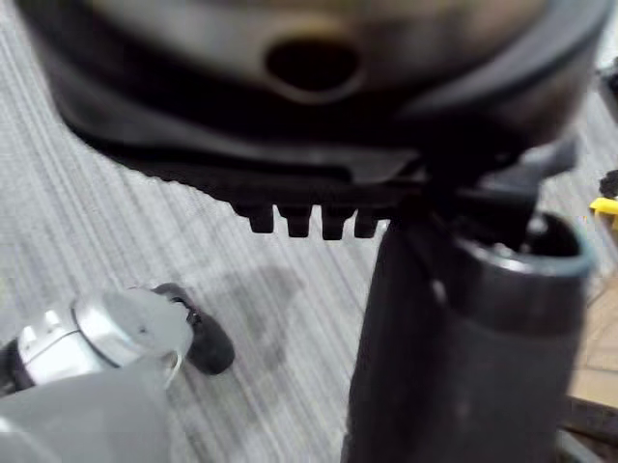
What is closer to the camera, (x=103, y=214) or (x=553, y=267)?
(x=553, y=267)

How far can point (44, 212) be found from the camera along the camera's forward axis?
1.619 feet

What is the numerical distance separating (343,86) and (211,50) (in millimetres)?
23

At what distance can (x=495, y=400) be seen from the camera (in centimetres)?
4.8

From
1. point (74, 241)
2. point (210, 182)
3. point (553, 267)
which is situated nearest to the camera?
point (553, 267)

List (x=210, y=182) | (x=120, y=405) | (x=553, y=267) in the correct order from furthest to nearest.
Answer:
1. (x=120, y=405)
2. (x=210, y=182)
3. (x=553, y=267)

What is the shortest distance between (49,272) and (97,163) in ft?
0.67

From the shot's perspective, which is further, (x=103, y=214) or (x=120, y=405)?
(x=103, y=214)

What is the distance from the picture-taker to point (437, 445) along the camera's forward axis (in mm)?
52

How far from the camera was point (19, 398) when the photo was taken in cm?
13.7

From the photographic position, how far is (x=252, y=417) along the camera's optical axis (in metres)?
0.53

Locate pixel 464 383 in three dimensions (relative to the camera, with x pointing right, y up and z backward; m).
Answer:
(0.024, -0.023, -0.049)

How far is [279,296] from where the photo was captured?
54.4 cm

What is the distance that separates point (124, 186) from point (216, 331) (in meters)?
0.30

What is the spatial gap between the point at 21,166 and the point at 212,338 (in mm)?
453

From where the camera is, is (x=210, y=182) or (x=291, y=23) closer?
(x=291, y=23)

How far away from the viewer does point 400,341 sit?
0.186 ft

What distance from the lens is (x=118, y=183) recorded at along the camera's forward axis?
1.661 feet

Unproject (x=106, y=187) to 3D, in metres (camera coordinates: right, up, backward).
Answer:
(-0.376, 0.105, -0.504)

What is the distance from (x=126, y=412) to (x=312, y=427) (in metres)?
0.45

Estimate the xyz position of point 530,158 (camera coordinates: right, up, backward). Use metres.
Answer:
(0.036, 0.015, -0.050)

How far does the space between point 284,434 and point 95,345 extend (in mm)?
441

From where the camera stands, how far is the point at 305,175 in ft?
0.19
